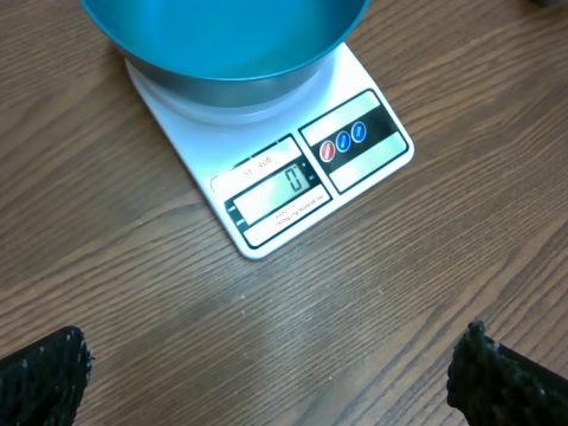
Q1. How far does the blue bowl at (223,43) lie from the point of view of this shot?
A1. 26.2 centimeters

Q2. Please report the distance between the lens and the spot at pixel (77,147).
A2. 27.3 centimeters

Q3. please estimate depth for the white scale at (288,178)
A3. 26.6 centimeters

